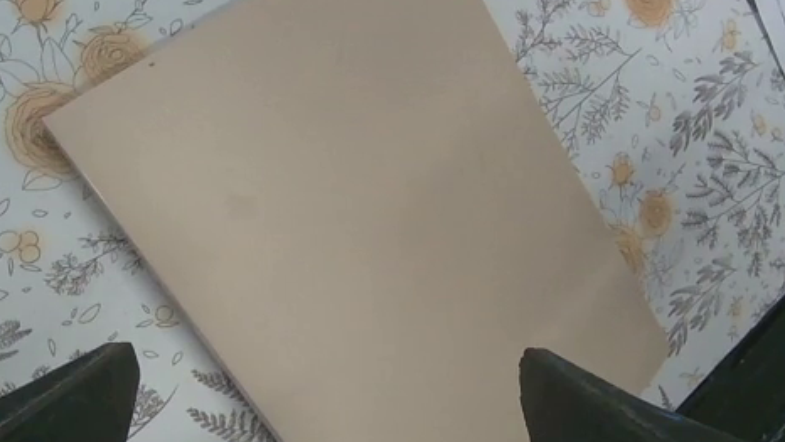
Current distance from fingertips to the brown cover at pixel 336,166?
19.8 centimetres
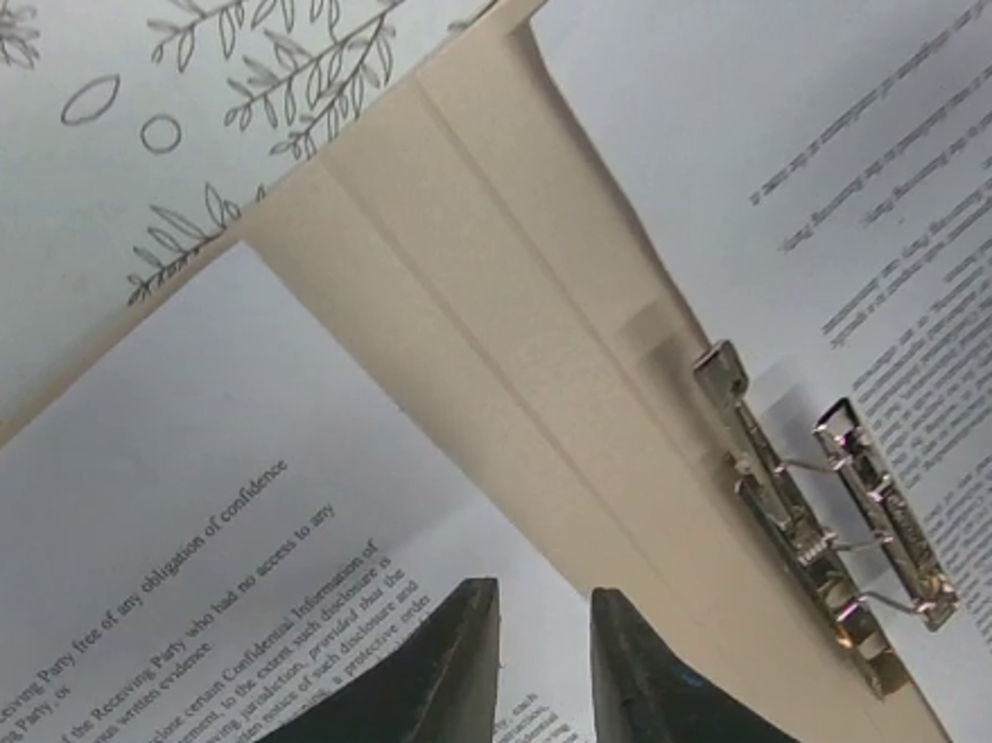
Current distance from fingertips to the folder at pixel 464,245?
7.1 centimetres
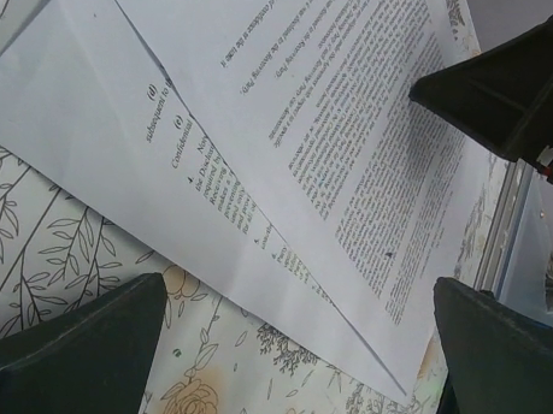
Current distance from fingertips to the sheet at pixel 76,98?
8.3 centimetres
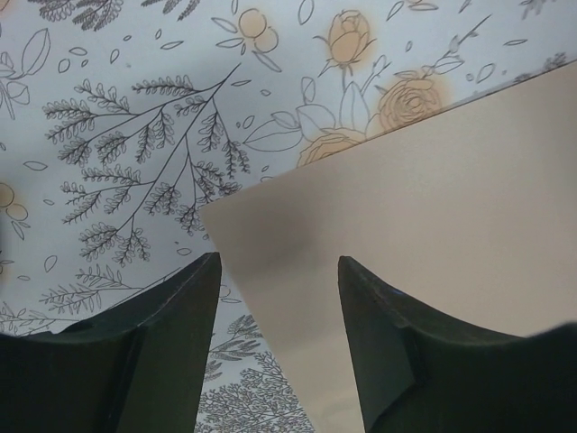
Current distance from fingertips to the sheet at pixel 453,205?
9.0 centimetres
